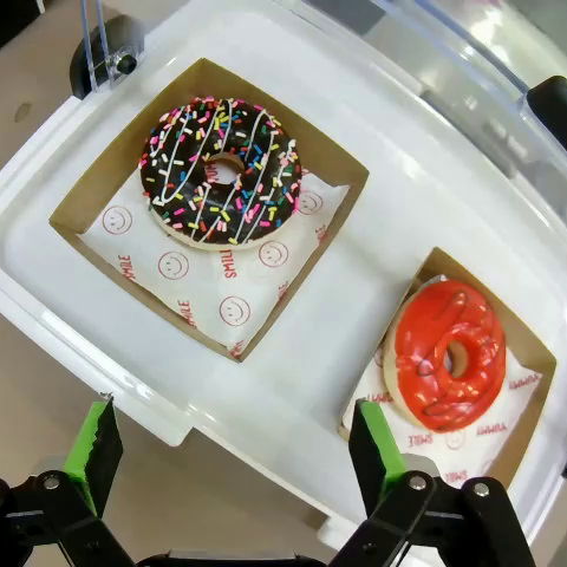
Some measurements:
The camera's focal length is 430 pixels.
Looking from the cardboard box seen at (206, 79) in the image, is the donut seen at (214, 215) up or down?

down

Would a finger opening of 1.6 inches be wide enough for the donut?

Nope.

